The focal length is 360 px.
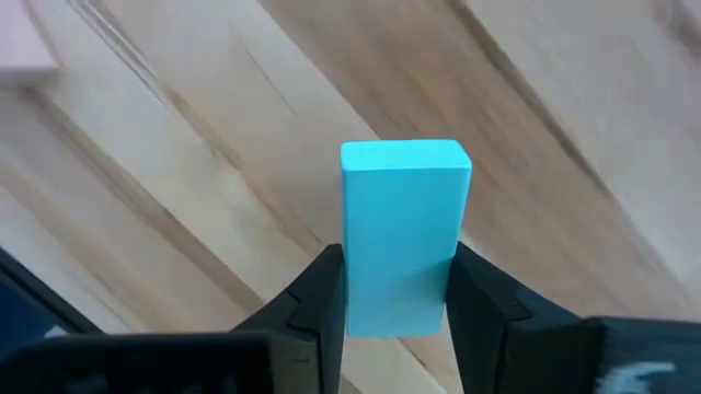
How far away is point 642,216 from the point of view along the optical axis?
0.12 m

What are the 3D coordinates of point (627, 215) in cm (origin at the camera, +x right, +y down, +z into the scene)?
(9.0, 0.6, 11.7)

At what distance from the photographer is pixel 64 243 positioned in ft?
0.56

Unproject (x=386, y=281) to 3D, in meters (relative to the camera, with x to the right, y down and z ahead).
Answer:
(0.008, 0.023, 0.096)

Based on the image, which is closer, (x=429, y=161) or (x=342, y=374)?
(x=429, y=161)

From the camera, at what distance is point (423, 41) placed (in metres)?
0.11

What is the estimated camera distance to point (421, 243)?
8.9cm

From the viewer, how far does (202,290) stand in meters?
0.17

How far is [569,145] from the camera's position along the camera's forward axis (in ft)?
0.37

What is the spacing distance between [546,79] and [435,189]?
57 mm

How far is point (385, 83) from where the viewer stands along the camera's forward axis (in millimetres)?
115

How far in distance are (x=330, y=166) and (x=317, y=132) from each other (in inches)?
0.52

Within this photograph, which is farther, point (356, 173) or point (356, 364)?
point (356, 364)

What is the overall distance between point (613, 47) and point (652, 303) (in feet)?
0.31

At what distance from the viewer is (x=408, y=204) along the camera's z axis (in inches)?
3.28

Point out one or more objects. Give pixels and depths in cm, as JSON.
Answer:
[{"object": "light wooden table", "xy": [175, 142], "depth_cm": 13.7}, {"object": "teal block", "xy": [404, 236], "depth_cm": 8.8}]

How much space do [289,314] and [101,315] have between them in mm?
176

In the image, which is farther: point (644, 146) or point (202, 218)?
point (202, 218)
